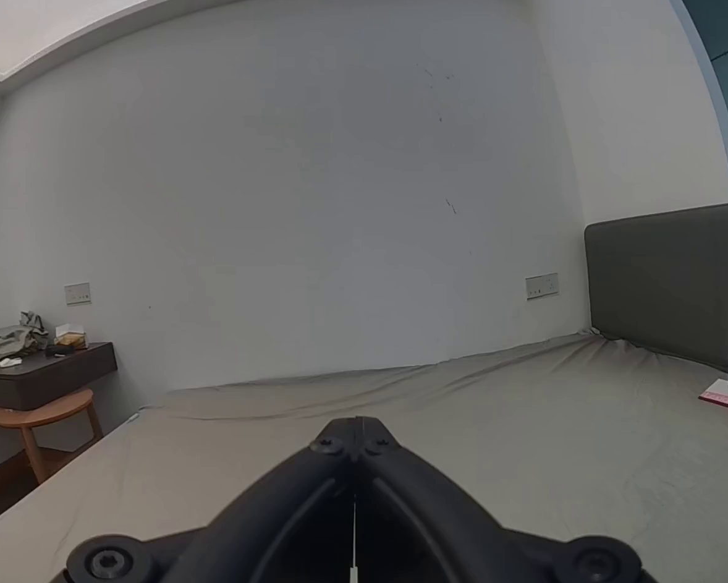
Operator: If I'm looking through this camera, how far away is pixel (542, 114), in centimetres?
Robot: 140.8 centimetres, roughly.
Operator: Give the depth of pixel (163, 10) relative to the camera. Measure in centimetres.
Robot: It's 117.0 centimetres away.
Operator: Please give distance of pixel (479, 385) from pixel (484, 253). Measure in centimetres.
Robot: Around 58.3 centimetres.
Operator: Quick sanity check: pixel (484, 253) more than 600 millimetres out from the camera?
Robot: yes
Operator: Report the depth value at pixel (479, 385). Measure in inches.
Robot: Pixel (479, 385) sits about 44.8 inches away.
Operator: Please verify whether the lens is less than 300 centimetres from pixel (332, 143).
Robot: yes
